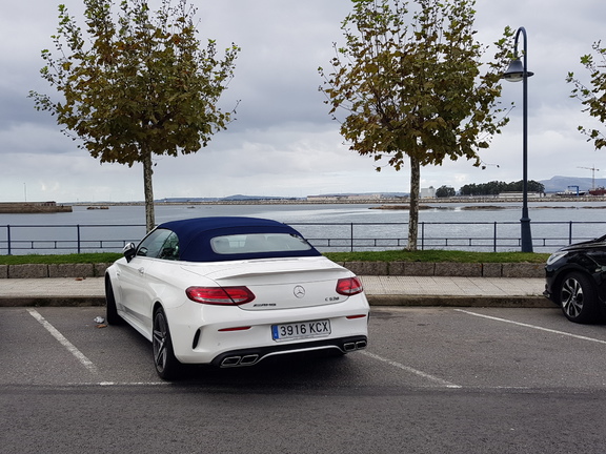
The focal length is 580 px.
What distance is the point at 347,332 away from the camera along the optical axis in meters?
5.15

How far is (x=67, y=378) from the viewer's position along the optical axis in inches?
213

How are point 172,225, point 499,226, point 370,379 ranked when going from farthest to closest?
point 499,226, point 172,225, point 370,379

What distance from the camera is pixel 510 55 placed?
1412 centimetres

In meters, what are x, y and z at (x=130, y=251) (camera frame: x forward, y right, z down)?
(7.00, -2.09, 0.30)

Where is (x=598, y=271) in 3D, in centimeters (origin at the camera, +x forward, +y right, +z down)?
(784, 400, 61)

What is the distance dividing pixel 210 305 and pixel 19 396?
1.80m

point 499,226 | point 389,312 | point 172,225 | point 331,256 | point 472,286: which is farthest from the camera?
point 499,226

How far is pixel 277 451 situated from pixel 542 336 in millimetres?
4728

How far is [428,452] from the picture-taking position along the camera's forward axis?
12.2 ft

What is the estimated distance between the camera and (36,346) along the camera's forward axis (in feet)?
22.2

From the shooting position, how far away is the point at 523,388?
16.7 feet

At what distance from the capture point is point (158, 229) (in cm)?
684

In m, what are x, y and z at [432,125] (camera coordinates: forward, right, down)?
(12.63, 2.84, -2.22)

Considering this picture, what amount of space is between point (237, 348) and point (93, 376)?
1687 mm

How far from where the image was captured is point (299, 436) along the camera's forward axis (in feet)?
13.1

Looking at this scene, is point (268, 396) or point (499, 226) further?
point (499, 226)

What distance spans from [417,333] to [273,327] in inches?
123

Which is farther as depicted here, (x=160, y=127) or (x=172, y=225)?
(x=160, y=127)

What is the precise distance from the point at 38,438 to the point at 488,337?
524 centimetres

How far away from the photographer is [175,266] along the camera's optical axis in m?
5.65

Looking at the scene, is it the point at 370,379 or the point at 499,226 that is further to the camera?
the point at 499,226

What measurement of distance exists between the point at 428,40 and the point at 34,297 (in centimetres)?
1034
